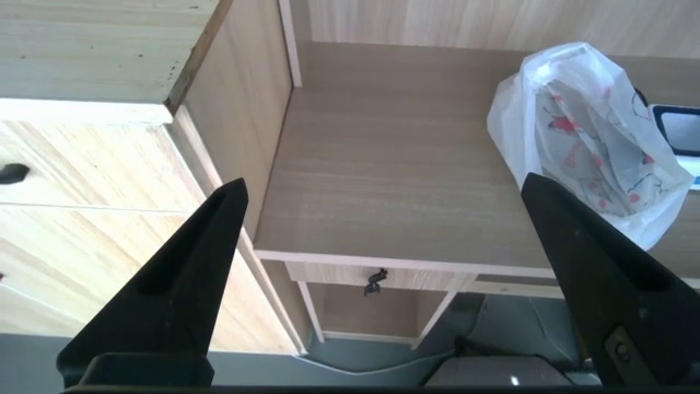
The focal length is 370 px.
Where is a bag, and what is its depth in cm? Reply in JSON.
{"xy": [592, 125], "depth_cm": 56.6}
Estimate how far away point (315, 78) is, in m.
0.66
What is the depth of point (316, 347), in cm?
106.1
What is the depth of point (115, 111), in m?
0.26
